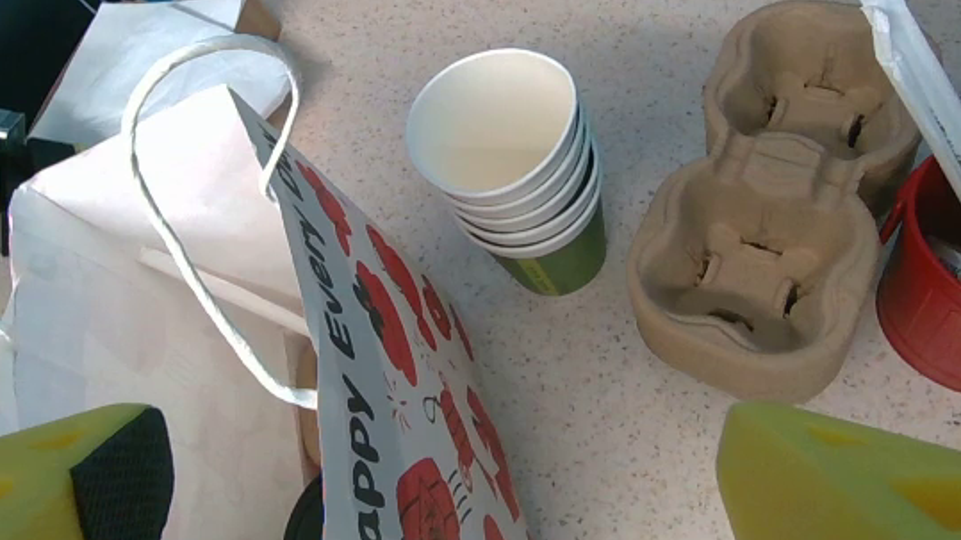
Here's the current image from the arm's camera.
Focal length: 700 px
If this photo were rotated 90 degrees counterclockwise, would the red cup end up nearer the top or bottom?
Top.

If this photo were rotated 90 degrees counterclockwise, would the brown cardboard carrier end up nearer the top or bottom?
Top.

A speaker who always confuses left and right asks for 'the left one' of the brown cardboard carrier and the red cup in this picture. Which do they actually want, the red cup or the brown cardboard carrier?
The red cup.

